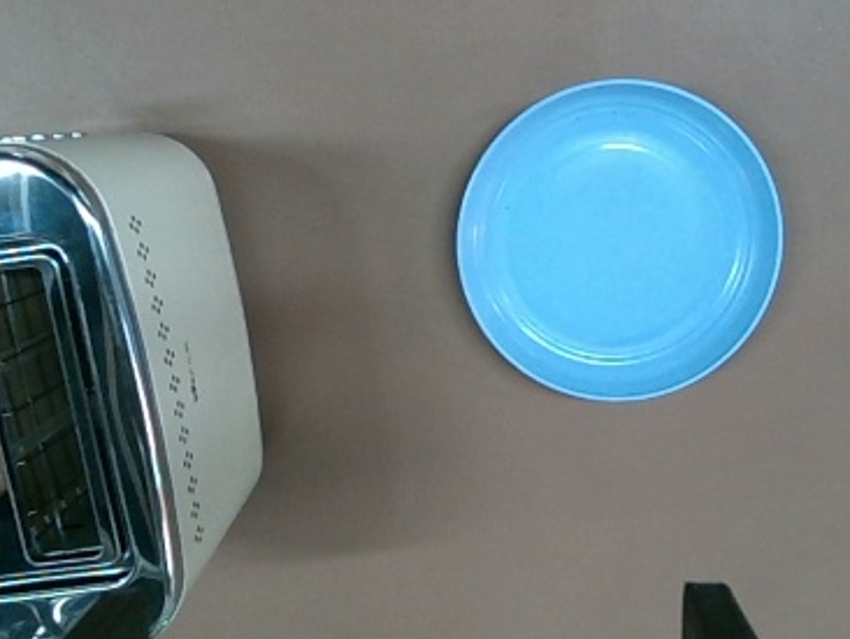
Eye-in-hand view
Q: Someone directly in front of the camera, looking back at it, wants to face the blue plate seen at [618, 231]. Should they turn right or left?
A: Left
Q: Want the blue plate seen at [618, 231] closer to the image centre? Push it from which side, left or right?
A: Right
